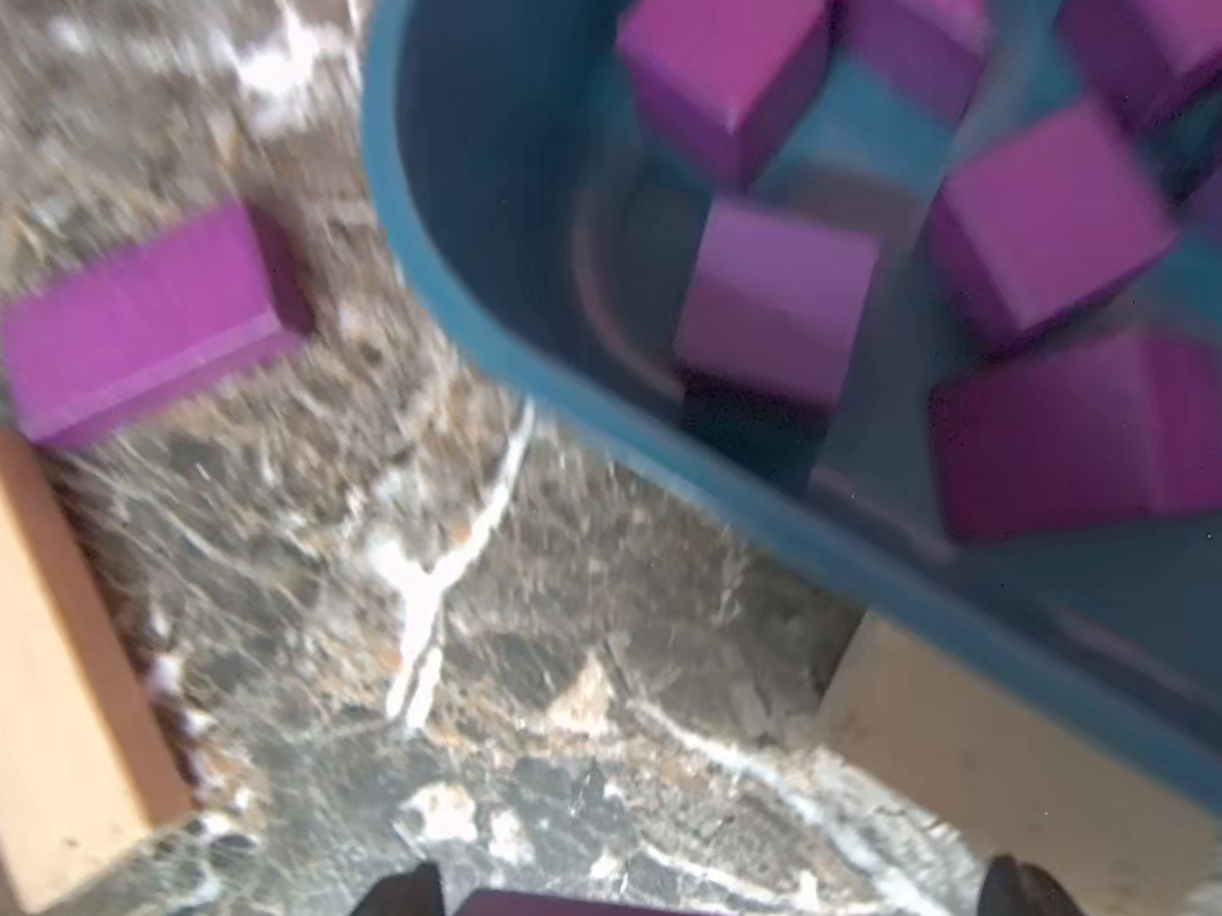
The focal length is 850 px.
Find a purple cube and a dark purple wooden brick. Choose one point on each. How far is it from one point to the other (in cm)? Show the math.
Purple cube: at (1079, 436), depth: about 14.3 cm
Dark purple wooden brick: at (1047, 227), depth: about 14.3 cm
Gap across the image: about 3.3 cm
Depth gap = 14.3 - 14.3 = 0.0 cm
Straight-line distance = sqrt(gap across the image^2 + depth gap^2) = sqrt(3.3^2 + 0.0^2) = 3.3 cm
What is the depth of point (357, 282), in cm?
18.9
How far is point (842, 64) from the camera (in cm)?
18.2
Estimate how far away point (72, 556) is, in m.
0.181
